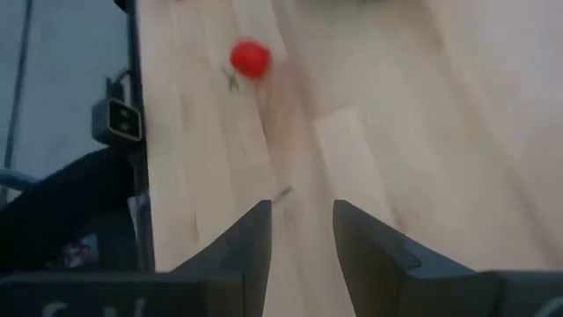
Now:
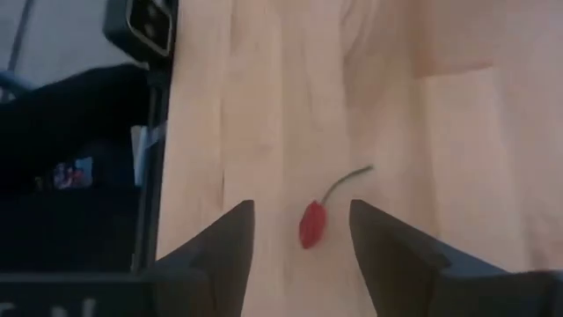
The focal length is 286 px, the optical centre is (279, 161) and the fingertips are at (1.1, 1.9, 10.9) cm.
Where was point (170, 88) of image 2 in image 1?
[147, 162]
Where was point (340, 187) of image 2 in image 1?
[275, 207]
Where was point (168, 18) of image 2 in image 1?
[137, 113]
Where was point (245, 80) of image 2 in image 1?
[199, 146]
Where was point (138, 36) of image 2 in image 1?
[117, 133]
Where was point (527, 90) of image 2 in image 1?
[377, 117]
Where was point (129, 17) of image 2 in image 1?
[109, 121]
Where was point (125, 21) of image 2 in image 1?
[106, 125]
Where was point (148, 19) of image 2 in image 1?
[122, 118]
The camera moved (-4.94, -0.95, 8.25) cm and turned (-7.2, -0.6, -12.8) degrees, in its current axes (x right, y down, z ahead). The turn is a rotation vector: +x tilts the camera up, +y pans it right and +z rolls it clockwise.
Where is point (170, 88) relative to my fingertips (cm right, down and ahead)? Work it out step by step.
Same point in image 1: (147, 162)
Lens distortion: small, but the shift is too small to rely on once the turn is undone
Depth ≈ 25.8 cm
Right of the camera = (x - centre x) * depth / focal length = (170 - 279) * 25.8 / 286 = -9.8 cm
Down from the camera = (y - centre y) * depth / focal length = (88 - 161) * 25.8 / 286 = -6.6 cm
From the fingertips = (right, down, depth) - fingertips = (-9.8, -6.6, 25.8) - (1.1, 1.9, 10.9) = (-10.9, -8.5, 14.9) cm
Would the fingertips close on that exact spot? no
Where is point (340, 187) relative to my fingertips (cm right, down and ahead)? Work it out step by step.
Same point in image 1: (275, 207)
Lens distortion: small
Without the rotation = (275, 207) rotated by (7.2, 0.6, 12.8) degrees = (272, 169)
Parallax in x = 272 - 340 = -68 px
Pixels from centre = 272 - 279 = -7 px
Depth = (focal length * move right - pixels from centre * move ahead) / parallax = (286 * (-4.94) - (-7) * 8.25) / (-68) = (-1412.84 - (-57.75)) / (-68) = -1355.09 / (-68) = 19.9 cm
Right of the camera = (x - centre x) * depth / focal length = (340 - 279) * 19.9 / 286 = 4.2 cm
Down from the camera = (y - centre y) * depth / focal length = (187 - 161) * 19.9 / 286 = 1.8 cm
From the fingertips = (right, down, depth) - fingertips = (4.2, 1.8, 19.9) - (1.1, 1.9, 10.9) = (3.1, -0.1, 9.0) cm
Would the fingertips close on that exact spot? no
